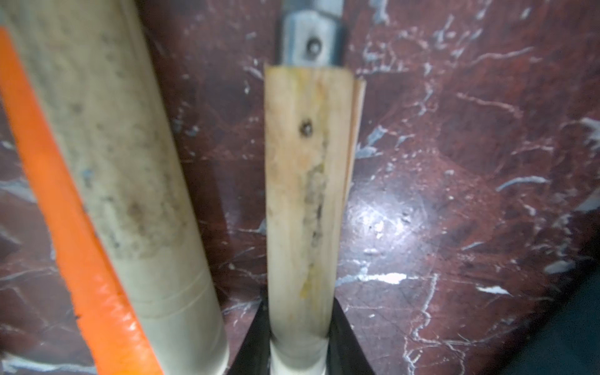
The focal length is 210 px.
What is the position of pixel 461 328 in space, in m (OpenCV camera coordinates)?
(0.083, 0.068, 0.107)

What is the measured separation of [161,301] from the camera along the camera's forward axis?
0.199 feet

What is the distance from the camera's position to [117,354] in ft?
0.252

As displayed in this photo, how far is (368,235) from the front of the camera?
0.268 feet

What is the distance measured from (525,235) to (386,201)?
2.41 inches

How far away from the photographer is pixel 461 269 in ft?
0.297

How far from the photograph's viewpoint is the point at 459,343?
112 mm

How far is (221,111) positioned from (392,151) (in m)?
0.054

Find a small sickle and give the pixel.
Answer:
[302,195]

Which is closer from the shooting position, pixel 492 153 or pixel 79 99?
pixel 79 99

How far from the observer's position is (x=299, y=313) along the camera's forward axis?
2.60 inches

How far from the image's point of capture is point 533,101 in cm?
6.3

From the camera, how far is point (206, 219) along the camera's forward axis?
0.076 meters

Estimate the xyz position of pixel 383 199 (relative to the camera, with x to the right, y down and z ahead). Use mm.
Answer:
(30, 4, 76)

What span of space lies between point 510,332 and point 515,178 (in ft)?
0.294

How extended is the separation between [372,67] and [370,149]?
0.022m

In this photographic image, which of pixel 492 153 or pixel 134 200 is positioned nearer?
pixel 134 200

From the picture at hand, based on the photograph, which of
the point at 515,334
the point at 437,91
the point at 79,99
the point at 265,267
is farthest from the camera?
the point at 515,334
